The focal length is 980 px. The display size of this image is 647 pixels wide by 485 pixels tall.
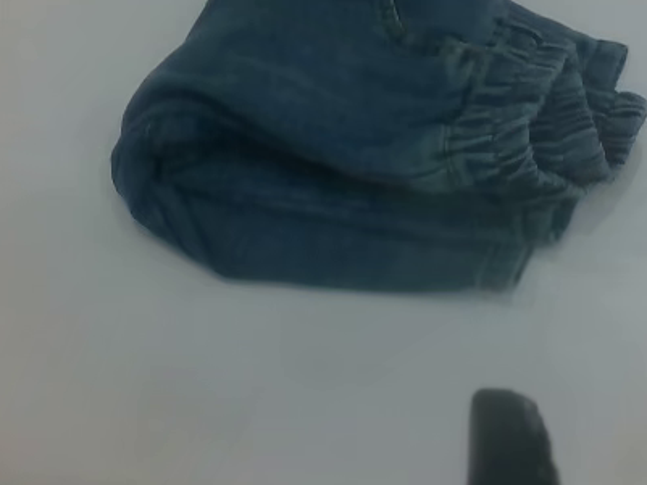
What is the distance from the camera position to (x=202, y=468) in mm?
464

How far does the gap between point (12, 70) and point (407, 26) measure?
0.256 meters

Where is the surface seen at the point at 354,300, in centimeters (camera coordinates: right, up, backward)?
(1.6, -3.0, -51.3)

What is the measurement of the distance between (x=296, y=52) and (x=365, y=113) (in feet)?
0.215

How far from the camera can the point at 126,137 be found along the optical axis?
53.0 cm

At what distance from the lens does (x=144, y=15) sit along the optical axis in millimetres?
655

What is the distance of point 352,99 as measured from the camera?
520mm

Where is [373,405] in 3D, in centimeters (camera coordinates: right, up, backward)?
(2.4, -7.9, -47.8)

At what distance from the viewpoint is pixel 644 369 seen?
486 mm

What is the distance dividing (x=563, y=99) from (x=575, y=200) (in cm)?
6.1

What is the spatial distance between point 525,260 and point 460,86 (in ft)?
0.319

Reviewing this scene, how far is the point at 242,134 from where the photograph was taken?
1.704ft

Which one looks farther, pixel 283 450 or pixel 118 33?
pixel 118 33

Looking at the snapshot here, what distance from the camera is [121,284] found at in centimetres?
52.4

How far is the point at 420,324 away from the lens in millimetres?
504

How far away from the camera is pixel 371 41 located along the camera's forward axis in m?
0.544

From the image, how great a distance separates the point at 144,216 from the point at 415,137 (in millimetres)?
150

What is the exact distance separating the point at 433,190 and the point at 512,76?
7.5cm

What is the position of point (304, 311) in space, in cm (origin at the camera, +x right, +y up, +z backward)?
(-1.0, -3.6, -50.9)
